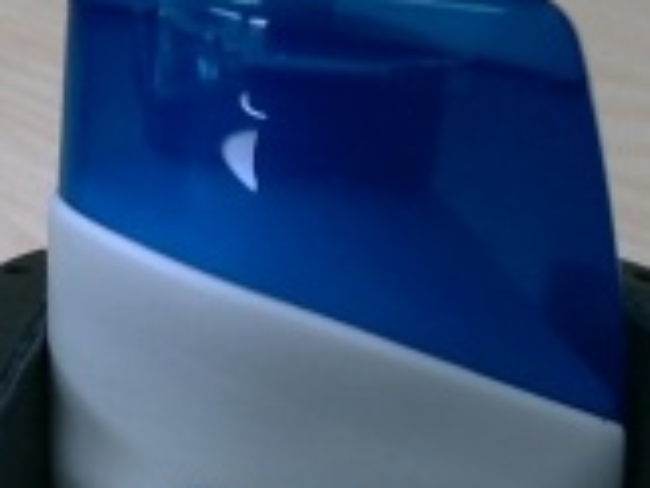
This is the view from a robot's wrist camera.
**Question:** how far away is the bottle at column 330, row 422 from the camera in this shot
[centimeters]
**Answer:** 7.0

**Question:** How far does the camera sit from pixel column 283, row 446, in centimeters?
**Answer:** 7.0

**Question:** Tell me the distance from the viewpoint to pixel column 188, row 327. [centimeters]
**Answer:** 6.9

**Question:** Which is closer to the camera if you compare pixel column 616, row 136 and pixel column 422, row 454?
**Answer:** pixel column 422, row 454

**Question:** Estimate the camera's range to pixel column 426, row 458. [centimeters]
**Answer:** 7.2

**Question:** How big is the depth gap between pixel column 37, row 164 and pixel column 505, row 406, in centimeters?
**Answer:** 16.0

